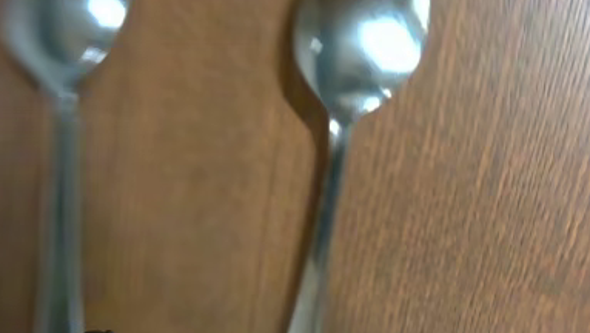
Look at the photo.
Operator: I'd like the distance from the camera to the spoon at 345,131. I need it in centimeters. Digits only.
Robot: 17.3
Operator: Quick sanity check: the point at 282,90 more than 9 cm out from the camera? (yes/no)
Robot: yes
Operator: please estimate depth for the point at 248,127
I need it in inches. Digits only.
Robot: 7.1
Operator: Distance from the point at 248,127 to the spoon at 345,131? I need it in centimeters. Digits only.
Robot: 3.4
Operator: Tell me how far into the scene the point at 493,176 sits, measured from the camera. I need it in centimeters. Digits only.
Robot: 16.5
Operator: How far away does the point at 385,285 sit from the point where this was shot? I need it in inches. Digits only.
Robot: 7.0
